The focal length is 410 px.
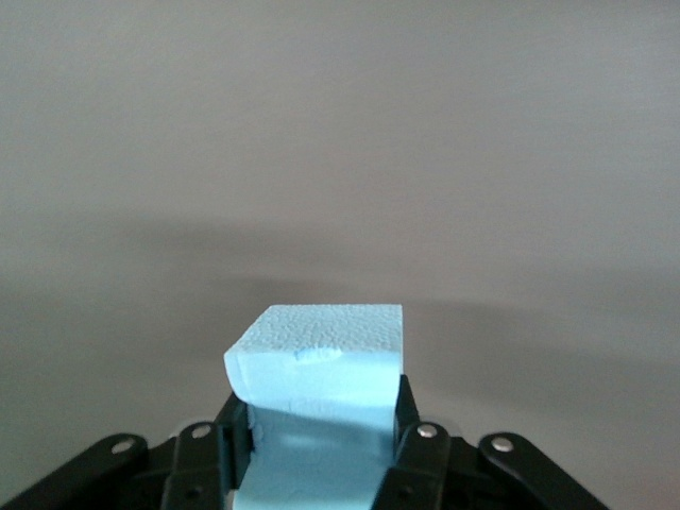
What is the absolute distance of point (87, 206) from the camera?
1.044 ft

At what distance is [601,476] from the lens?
0.316 meters

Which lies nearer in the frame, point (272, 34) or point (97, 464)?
point (97, 464)

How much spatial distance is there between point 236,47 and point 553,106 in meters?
0.212

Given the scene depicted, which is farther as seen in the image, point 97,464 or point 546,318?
point 546,318

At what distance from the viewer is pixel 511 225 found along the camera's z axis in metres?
0.281

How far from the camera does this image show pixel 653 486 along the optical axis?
0.313 m

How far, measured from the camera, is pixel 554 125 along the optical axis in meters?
0.263

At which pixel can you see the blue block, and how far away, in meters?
[319, 394], 0.132 meters

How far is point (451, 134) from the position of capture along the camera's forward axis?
0.273 metres

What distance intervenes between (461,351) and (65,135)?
339mm

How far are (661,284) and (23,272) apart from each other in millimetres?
487

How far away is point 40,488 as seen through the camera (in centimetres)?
9.3

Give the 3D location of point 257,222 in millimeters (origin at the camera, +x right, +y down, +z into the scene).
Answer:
(-63, -25, 304)

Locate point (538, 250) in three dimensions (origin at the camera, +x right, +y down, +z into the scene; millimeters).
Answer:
(135, -4, 283)

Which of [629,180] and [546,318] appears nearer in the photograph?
[629,180]

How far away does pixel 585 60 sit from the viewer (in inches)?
9.93
